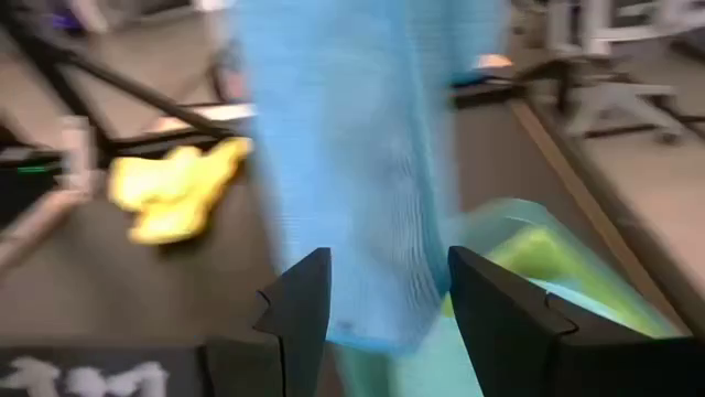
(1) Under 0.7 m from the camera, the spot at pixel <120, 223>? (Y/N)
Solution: Y
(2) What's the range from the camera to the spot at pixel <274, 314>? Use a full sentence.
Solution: The distance between the lens and the spot at pixel <274, 314> is 64 mm.
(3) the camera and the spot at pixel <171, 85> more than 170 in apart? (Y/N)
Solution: N
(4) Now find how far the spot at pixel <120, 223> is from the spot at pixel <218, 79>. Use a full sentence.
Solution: The straight-line distance between the spot at pixel <218, 79> and the spot at pixel <120, 223> is 2544 mm.
